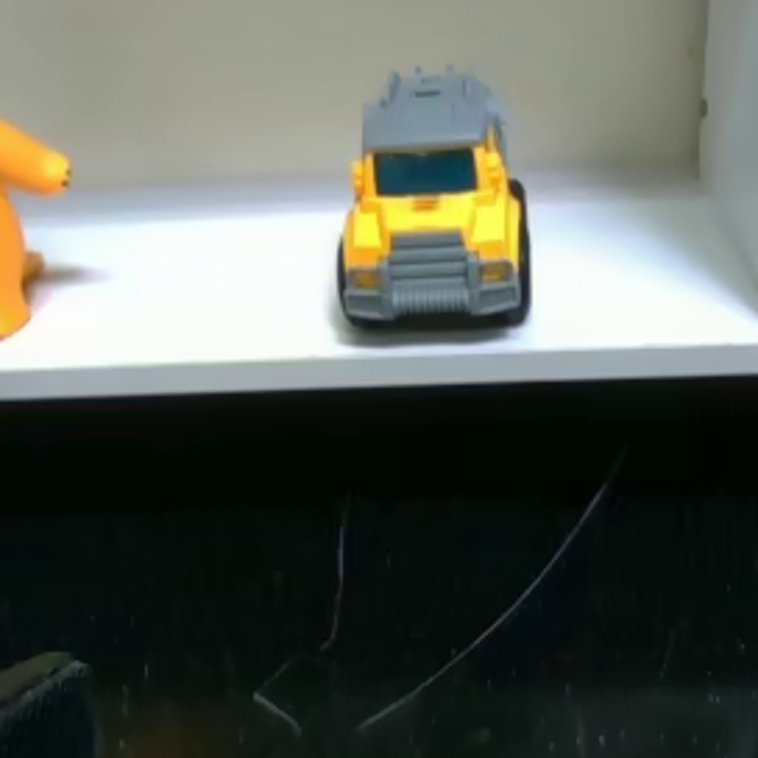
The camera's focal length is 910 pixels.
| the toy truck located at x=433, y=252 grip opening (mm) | 56 |
